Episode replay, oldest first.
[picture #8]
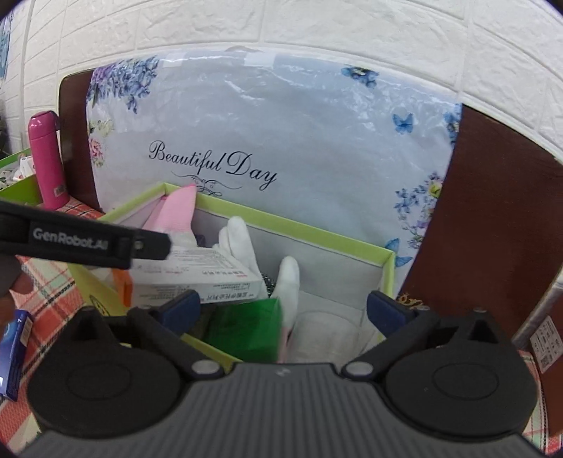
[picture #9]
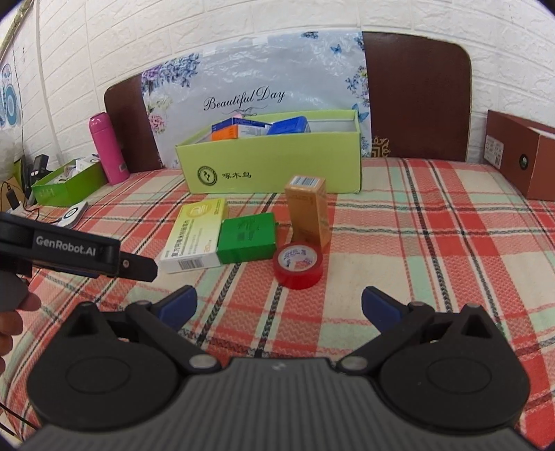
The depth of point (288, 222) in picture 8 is 25.5 cm.
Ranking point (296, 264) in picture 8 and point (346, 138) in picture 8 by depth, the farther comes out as point (296, 264) in picture 8.
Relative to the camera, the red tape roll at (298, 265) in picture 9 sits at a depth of 22.4 cm.
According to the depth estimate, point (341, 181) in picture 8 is 22.9 cm from the camera.
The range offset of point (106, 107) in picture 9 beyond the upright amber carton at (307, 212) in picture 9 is 30.0 cm.
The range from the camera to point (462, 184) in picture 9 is 32.1 cm.
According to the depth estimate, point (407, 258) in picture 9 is 23.4 cm from the camera.
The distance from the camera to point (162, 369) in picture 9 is 4.9 cm.
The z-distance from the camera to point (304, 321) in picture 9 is 19.5 cm.
